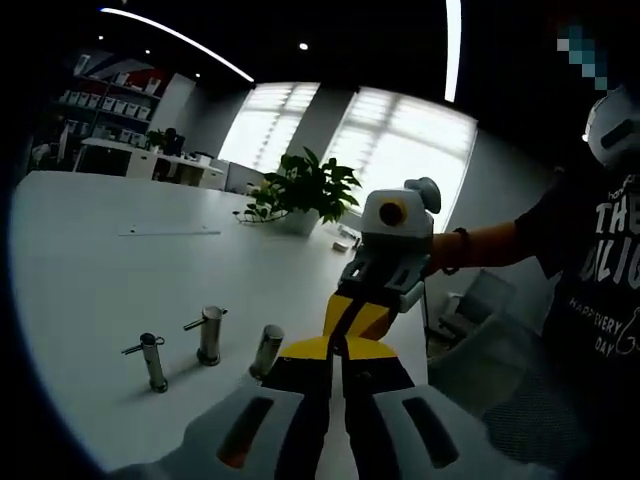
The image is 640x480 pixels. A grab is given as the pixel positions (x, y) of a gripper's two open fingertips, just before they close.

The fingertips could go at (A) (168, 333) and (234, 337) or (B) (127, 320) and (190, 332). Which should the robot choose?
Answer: A

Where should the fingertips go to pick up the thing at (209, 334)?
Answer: [[194, 314], [215, 364]]

